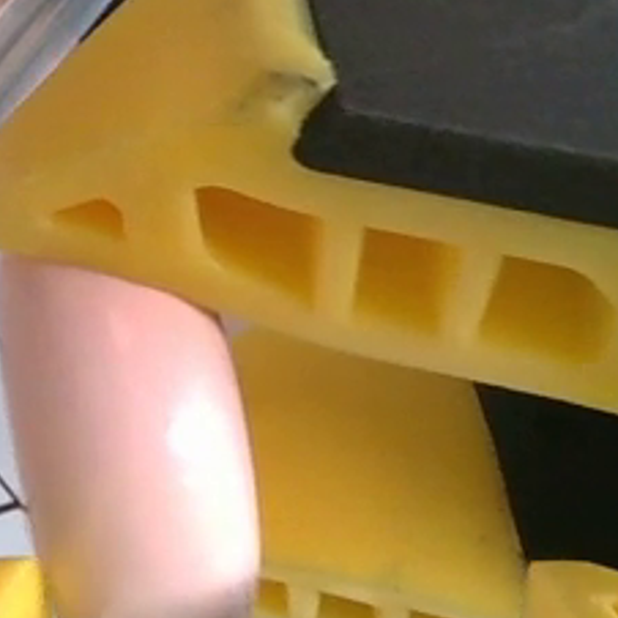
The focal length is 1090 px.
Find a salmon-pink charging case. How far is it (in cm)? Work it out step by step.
Location: (127, 458)
Endpoints: (19, 481), (247, 439)
Size in the image = √((247 - 19)² + (481 - 439)²) = 232 px
Physical size ≈ 2.0 cm
Distance = focal length · physical size / size in the image = 1090 · 2.0 / 232 = 9.4 cm
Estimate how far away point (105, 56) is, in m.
0.097
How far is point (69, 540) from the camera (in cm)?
9.0
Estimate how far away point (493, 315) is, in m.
0.089
